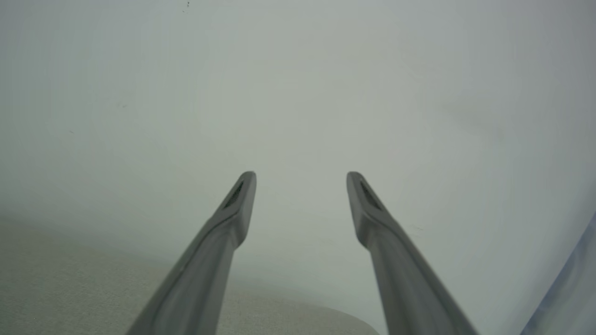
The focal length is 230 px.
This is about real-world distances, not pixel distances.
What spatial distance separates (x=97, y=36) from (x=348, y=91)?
0.554 metres

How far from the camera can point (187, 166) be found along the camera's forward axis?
0.521 m

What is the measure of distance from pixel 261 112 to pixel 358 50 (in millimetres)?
250

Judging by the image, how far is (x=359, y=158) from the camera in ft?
1.747

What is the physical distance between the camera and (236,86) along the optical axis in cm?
49.5

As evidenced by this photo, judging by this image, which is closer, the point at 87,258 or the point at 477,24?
the point at 87,258

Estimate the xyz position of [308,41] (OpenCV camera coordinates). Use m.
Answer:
(0.026, -0.264, 0.484)

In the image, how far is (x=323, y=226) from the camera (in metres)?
0.561

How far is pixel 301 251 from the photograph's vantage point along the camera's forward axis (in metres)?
0.569

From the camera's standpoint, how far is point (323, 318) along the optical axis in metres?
0.419

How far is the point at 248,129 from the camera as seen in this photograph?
511mm

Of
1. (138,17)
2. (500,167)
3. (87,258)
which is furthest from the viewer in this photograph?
(500,167)

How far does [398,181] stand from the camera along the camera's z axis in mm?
546

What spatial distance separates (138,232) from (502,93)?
0.925 metres

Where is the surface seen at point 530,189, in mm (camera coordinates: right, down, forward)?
(600, 61, 563)

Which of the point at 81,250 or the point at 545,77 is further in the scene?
the point at 545,77

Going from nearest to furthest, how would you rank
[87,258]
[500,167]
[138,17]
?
[87,258] → [138,17] → [500,167]

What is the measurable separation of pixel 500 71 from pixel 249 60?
0.575 m

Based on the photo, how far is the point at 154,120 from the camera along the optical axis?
19.74 inches

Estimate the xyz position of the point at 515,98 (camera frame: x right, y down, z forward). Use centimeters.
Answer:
(52.0, -15.8, 52.2)

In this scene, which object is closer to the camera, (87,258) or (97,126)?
(87,258)

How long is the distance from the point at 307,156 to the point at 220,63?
0.903ft

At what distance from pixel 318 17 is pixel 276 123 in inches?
9.41
